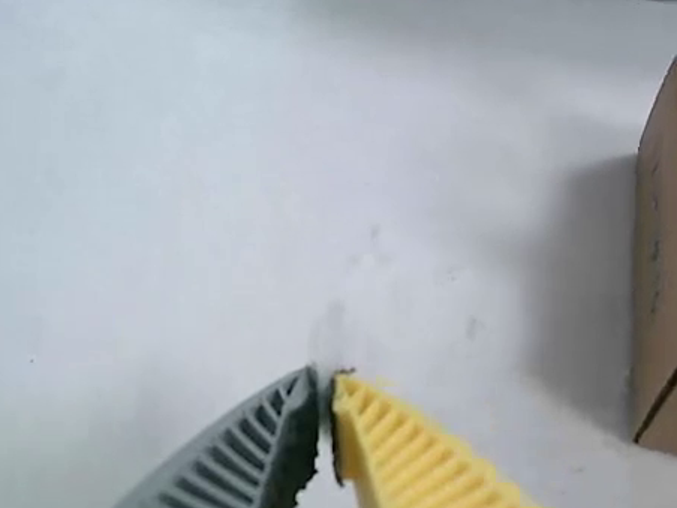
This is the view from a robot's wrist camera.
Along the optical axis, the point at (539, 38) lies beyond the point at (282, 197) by 108 mm.
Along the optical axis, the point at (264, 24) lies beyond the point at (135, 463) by 217 mm.
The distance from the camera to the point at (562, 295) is 305 mm.
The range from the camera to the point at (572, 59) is 443 mm.
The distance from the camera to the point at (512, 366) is 279 mm.
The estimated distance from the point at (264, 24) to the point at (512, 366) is 309 mm.
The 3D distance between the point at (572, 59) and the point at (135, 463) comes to 362 mm.
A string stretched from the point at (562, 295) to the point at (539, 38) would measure 232 mm.
